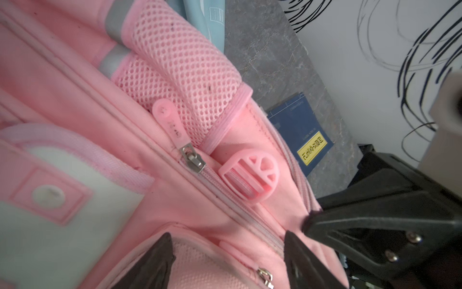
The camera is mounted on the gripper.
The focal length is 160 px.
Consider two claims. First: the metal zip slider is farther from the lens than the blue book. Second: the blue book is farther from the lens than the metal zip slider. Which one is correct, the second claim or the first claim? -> the second claim
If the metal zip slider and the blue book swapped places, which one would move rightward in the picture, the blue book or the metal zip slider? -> the metal zip slider
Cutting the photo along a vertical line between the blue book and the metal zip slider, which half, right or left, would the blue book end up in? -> right
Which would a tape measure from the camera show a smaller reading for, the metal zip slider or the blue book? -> the metal zip slider
